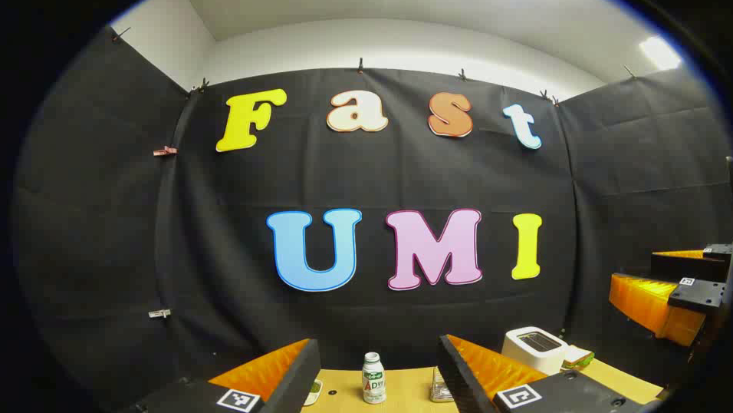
**What distance separates the wooden table seen at 412,408 from the camera in centimetres? Roughly is fine. Reply in plain English.**
Roughly 42 cm.

**Distance from the wooden table seen at 412,408 to the spot at 185,190 in centimetres? Roughly is fine. Reply in plain English.**
Just about 115 cm.

**What's the distance between the spot at 435,94 and the spot at 362,143 in centimetres? Roughly is fine. Reply in plain English.**
roughly 42 cm

**Which one is more in the foreground, the spot at 435,94 or the spot at 320,277? Reply in plain English.**
The spot at 320,277 is closer to the camera.

**How far do you reckon the spot at 304,237 is from the spot at 192,208 in centimetres? Roughly is fine. Reply in plain English.**
Approximately 49 cm.

